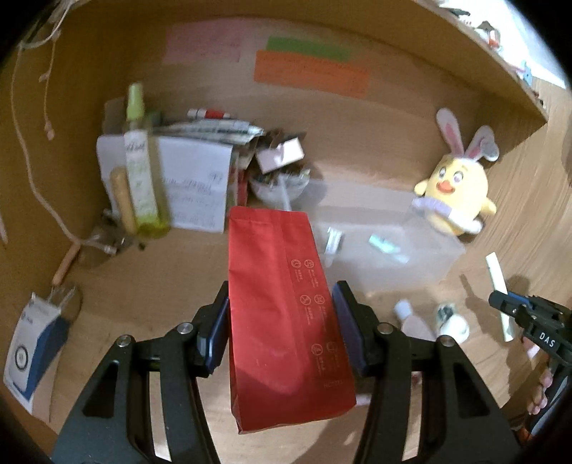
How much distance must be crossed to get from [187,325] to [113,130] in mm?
360

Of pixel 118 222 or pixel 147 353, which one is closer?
pixel 147 353

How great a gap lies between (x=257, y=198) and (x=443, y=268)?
1.068 ft

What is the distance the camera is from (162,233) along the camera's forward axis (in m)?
0.290

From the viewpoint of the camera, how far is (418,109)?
0.347 meters

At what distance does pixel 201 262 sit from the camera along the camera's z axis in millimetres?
266

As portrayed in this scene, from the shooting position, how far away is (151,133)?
0.212m

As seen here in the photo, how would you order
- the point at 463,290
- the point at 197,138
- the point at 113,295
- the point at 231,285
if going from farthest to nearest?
the point at 463,290 > the point at 197,138 > the point at 113,295 > the point at 231,285

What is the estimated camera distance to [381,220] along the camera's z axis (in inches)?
14.87

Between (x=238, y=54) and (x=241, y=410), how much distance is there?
43.7 centimetres

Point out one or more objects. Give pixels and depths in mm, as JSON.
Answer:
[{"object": "red foil pouch", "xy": [286, 314], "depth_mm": 99}]

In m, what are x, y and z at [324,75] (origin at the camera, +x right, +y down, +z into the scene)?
(0.068, -0.277, 0.315)

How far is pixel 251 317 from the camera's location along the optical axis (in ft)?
0.306

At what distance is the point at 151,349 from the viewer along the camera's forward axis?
0.219ft

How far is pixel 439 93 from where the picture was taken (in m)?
0.317

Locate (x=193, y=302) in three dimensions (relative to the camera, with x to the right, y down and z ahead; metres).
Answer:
(-0.101, 0.079, 0.218)

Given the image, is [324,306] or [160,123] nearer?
[324,306]
